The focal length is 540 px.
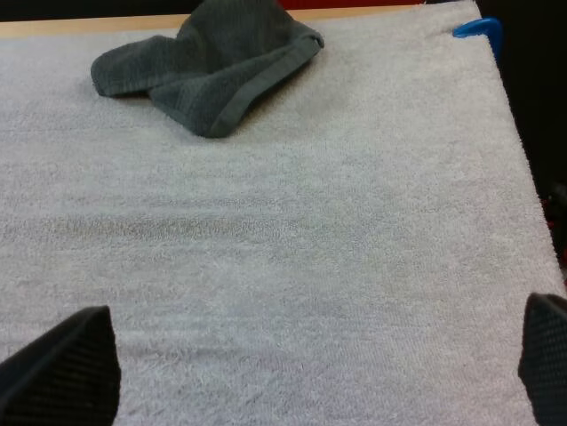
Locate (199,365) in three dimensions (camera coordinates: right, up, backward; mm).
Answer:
(-56, -101, -359)

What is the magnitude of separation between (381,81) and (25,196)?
0.362m

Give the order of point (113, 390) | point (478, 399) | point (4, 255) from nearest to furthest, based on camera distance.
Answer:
point (113, 390), point (478, 399), point (4, 255)

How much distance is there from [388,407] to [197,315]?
0.145 m

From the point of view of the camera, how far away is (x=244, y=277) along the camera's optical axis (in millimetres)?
406

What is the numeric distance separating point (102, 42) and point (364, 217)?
0.428 meters

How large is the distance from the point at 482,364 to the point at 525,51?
29.82 inches

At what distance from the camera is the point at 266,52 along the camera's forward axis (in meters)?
0.586

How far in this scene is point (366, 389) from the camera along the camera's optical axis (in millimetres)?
337

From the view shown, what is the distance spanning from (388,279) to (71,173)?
0.307 metres

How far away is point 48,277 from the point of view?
421mm

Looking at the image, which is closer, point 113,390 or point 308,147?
point 113,390

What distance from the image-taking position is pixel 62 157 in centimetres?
52.4

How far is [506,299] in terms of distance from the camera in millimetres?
374

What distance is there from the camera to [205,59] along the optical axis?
577 mm

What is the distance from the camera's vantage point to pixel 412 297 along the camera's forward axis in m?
0.381

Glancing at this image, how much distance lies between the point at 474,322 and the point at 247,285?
160mm

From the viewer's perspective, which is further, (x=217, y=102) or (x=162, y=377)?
(x=217, y=102)

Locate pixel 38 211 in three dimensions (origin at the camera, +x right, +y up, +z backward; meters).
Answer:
(-0.212, 0.001, -0.476)

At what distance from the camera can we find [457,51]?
1.941 ft

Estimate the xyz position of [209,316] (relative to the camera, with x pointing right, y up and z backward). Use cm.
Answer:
(-5.3, -7.3, -38.5)

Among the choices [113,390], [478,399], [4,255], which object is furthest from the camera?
[4,255]

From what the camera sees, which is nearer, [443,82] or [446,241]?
[446,241]
